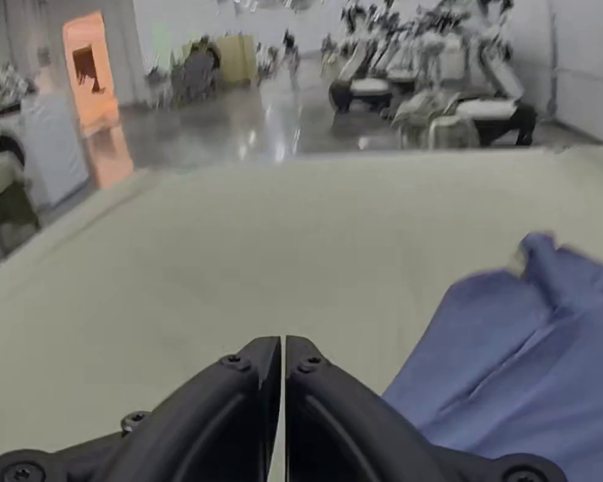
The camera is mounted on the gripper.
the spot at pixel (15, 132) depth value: 71 in
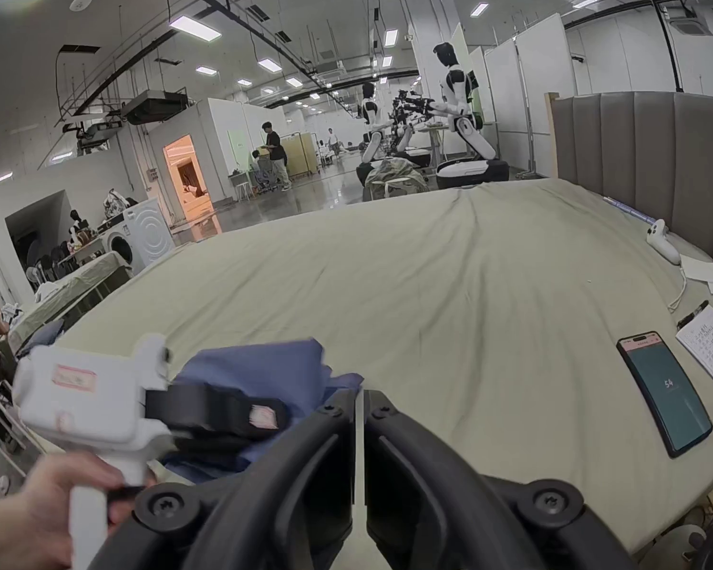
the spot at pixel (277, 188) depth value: 270 in
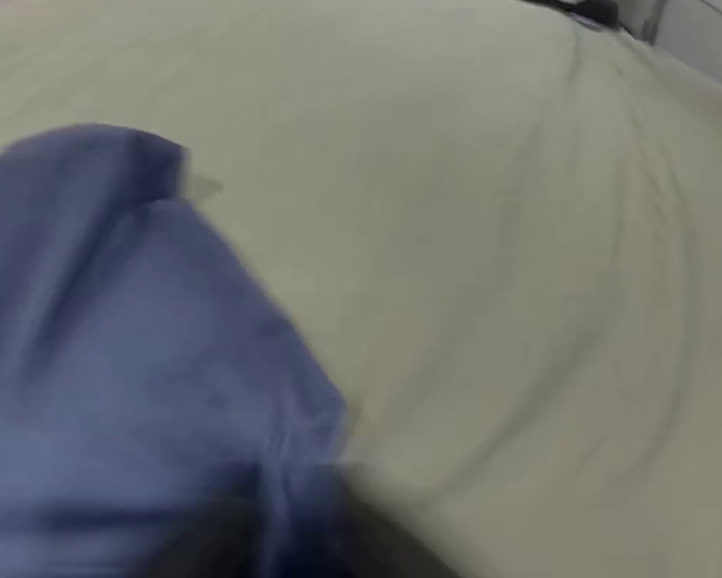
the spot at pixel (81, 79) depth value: 10 in
